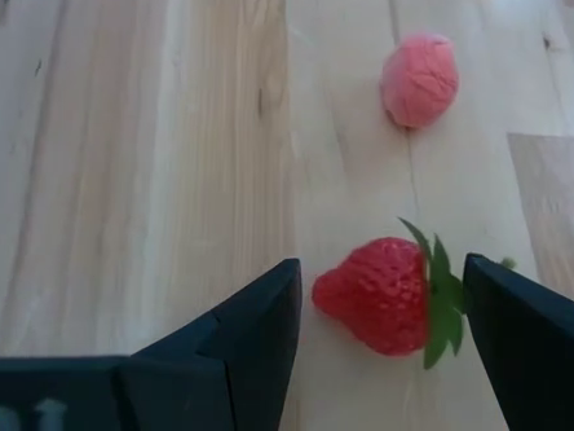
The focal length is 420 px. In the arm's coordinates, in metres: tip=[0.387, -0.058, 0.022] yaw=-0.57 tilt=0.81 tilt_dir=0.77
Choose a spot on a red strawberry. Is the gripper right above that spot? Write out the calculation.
Red strawberry: pixel (379, 306)
Spot straight below the gripper: (380, 275)
Offset right in the image ≈ 0.000 m
Offset up in the image ≈ -0.009 m
Image right, in the arm's axes = (cos(yaw), sin(yaw)) = (cos(-0.57), sin(-0.57)) = (0.842, -0.540)
Image up, in the arm's axes = (-sin(yaw), cos(yaw)) = (0.540, 0.842)
Move = offset right × image right + offset up × image up = 0.000 × (0.842, -0.540) + (-0.009) × (0.540, 0.842) = (-0.005, -0.008) m
New position = tip + move = (0.387, -0.058) + (-0.005, -0.008) = (0.382, -0.066) m
Length of the move = √((-0.005)² + (-0.008)²) = 0.009 m
Lined up (within 0.02 m)? 0.009 < 0.02, so yes
